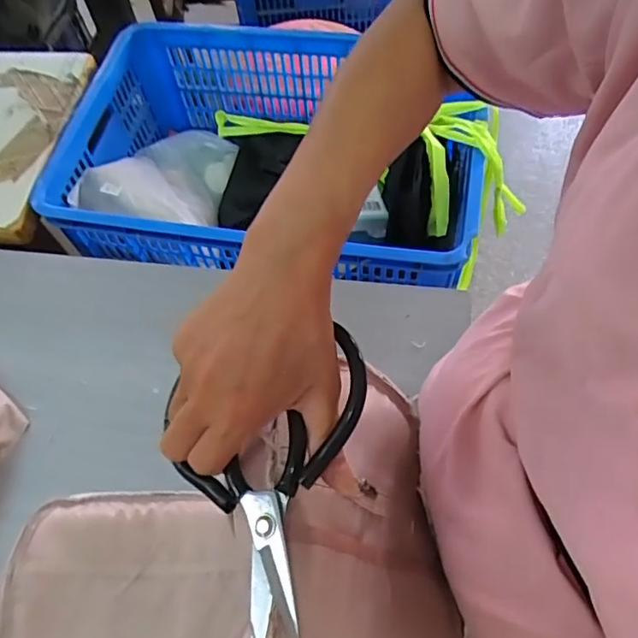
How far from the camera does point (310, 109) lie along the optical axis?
983mm

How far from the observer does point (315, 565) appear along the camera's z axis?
11.68 inches

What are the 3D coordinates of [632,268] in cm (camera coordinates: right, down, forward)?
(11.9, -1.9, 21.0)

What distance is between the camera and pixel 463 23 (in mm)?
318

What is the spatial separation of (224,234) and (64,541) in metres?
0.378

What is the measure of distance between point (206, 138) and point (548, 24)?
0.795 m

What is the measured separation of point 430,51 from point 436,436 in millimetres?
260

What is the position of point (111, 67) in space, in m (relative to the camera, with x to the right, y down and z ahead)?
(-0.316, -0.383, 0.840)

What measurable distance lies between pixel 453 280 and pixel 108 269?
43.0 cm

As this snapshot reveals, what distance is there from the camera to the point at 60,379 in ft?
2.047

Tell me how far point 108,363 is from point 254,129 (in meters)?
0.489

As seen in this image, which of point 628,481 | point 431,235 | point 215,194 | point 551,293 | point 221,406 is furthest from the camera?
point 215,194

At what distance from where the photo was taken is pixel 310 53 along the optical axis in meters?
0.869

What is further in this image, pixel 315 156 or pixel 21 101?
pixel 21 101

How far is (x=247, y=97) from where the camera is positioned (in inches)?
38.55

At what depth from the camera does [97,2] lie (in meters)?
1.480

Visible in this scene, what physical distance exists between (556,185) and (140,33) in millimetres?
1186

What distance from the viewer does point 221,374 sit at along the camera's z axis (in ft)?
0.947

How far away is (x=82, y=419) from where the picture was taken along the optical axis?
606 millimetres

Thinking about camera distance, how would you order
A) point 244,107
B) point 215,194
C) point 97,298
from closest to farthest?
1. point 97,298
2. point 215,194
3. point 244,107

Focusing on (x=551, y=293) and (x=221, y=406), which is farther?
(x=221, y=406)

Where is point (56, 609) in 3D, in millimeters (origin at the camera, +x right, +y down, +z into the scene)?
(-226, 249, 474)
